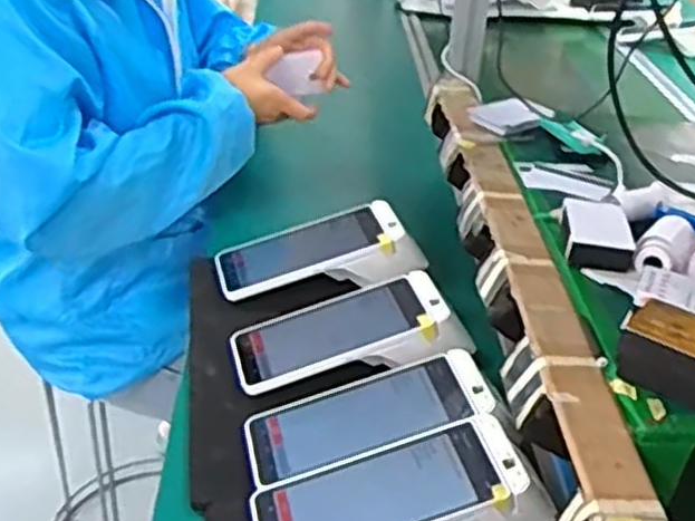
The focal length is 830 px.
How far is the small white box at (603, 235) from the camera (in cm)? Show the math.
Edge pixels: (565, 237), (635, 237)
Actual size ≈ 6.2 cm
Size in the image = 635 - 565 = 70 px
Distance from the camera = focal length × actual size / size in the image = 830 × 6.2 / 70 = 73.5 cm
